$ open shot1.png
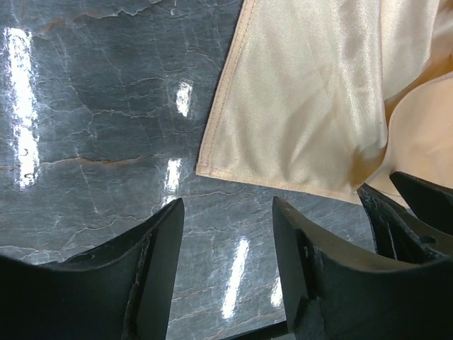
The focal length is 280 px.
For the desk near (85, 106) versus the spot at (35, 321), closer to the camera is the spot at (35, 321).
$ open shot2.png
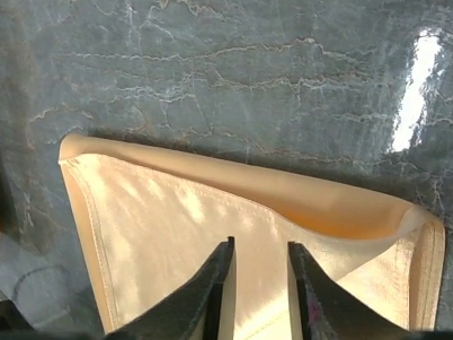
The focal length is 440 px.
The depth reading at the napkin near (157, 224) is 27.6 centimeters.
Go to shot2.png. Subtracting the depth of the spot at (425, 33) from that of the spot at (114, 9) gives 11.5 centimeters.
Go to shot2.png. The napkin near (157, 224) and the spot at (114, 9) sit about 12.6 centimeters from each other.
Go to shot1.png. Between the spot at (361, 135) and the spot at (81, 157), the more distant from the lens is the spot at (361, 135).
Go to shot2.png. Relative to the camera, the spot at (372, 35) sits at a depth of 15.7 centimeters.
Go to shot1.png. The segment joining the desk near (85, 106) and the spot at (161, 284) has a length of 9.7 centimeters.
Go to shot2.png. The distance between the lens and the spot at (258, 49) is 19.5 centimeters.
